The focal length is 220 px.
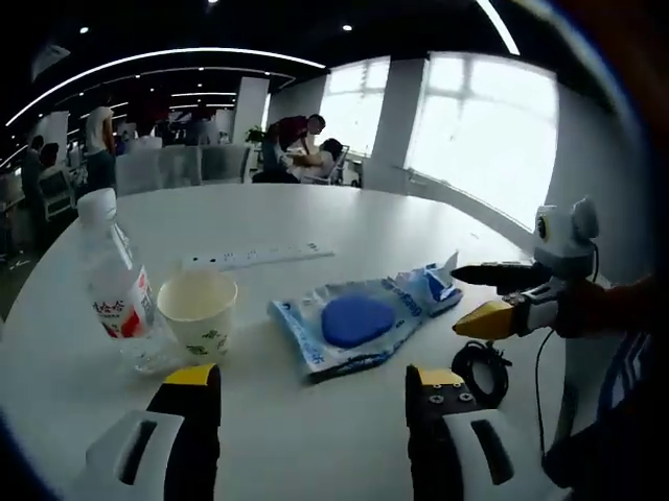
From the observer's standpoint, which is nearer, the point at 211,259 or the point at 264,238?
the point at 211,259

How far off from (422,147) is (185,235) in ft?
8.832

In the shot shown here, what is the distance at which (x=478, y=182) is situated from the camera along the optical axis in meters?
1.726

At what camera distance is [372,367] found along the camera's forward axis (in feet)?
0.719

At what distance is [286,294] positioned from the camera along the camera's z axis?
0.300 m

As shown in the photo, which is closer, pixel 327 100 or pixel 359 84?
pixel 359 84

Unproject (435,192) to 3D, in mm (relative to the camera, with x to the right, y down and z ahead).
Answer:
(1247, -798, 2173)

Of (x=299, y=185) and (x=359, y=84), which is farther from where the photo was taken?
(x=359, y=84)

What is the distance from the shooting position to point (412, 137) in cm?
222.6

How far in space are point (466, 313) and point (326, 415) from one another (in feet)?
0.936

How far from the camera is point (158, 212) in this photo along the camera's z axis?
0.478m

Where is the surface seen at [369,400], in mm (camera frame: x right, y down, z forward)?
(45, 135, 186)

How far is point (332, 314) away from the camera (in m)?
0.263

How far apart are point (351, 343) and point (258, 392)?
0.370ft

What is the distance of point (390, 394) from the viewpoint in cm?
19.3

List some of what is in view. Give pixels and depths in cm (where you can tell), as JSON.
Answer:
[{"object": "power strip", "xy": [258, 254], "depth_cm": 37.4}, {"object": "packet", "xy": [349, 323], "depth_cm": 25.6}, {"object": "cup", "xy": [198, 314]}, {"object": "bottle", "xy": [113, 284]}, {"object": "cable coil", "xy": [477, 367]}, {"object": "tabletop", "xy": [345, 214], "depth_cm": 60.4}]

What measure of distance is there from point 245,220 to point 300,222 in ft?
0.426

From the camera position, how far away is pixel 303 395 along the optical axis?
18.4 cm
